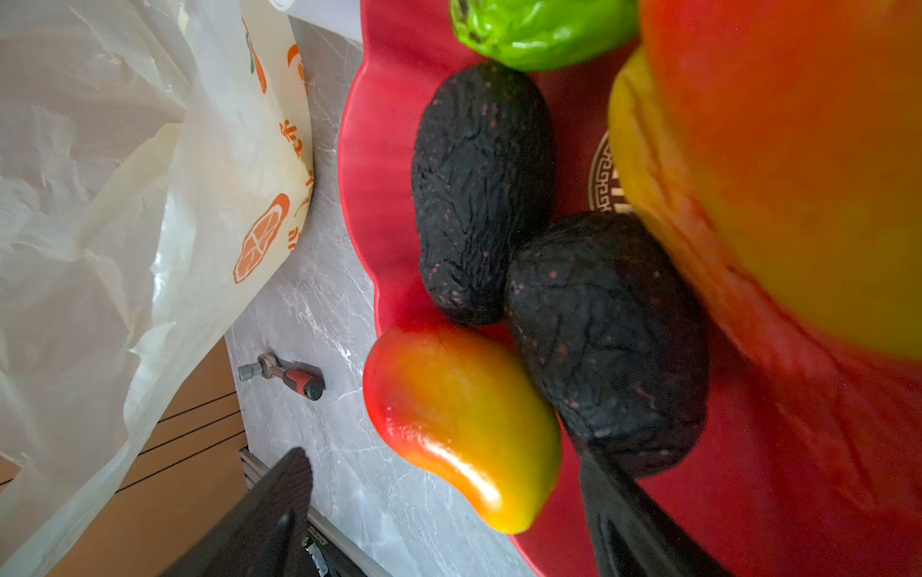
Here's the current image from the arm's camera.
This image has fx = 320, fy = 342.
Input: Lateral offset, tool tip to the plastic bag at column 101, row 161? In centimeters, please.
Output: left: 31.7 cm
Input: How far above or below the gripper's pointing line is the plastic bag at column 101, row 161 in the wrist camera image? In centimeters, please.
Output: up: 4.5 cm
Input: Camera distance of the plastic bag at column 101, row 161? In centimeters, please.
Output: 29.6 cm
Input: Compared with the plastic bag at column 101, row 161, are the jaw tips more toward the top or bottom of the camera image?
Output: bottom
